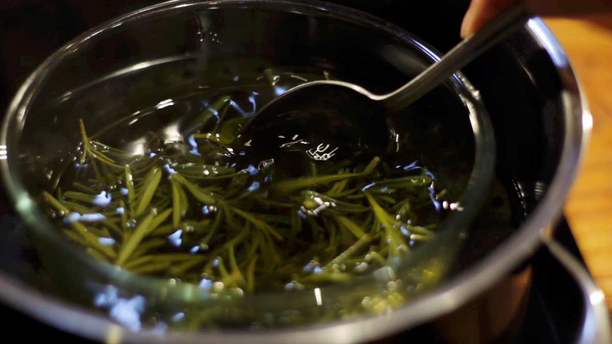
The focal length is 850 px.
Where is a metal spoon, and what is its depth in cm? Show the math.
Pixel: (361, 104)
Edge pixels: (241, 141), (528, 17)
Size in pixels = sqrt((528 - 241)^2 + (141 - 17)^2) = 313 px
True size: about 10.5 cm
Distance = focal length * true size / size in pixels = 850 * 10.5 / 313 = 28.5 cm
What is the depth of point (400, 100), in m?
0.275
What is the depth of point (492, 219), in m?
0.277
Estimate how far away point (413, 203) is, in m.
0.266
